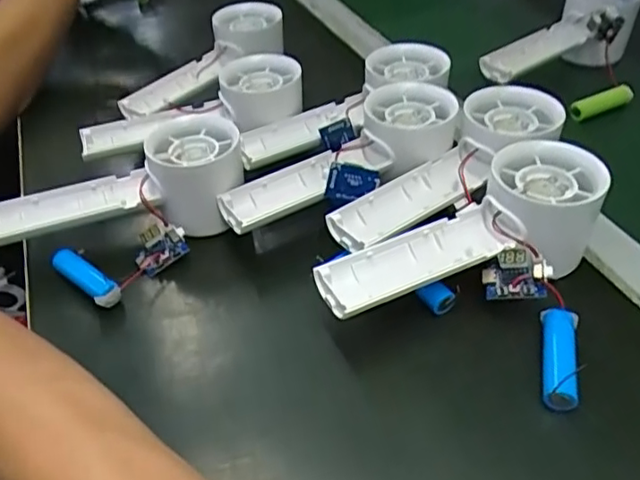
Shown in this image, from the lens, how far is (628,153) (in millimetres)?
642

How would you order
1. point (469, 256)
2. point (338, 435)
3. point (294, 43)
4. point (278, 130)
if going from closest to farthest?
1. point (338, 435)
2. point (469, 256)
3. point (278, 130)
4. point (294, 43)

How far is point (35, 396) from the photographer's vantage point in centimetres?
21.9

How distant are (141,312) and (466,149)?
217 millimetres

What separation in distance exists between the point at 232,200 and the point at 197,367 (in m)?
0.104

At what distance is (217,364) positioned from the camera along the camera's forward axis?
30.2cm

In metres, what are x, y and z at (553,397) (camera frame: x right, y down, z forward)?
(0.104, 0.070, 0.279)

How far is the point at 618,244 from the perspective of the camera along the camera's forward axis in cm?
33.8

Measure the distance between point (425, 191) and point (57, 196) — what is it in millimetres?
225

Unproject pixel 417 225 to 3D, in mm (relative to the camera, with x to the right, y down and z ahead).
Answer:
(53, -8, 335)

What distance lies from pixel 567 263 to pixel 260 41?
314 mm

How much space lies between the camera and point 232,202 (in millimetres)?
357

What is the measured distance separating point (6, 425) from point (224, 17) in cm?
40.4

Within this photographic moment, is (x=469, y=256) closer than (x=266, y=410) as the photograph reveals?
No

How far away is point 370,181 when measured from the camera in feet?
1.159

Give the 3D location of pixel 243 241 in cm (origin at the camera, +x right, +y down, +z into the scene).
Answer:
(-4.8, 0.1, 37.9)

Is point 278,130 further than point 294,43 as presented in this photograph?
No

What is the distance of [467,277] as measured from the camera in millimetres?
320

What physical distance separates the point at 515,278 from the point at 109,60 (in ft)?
1.564

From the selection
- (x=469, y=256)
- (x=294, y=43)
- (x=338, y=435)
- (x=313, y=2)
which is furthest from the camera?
(x=313, y=2)

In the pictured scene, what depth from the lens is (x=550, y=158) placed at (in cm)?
34.4

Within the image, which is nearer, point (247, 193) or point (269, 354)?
point (269, 354)

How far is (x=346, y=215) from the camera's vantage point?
347mm
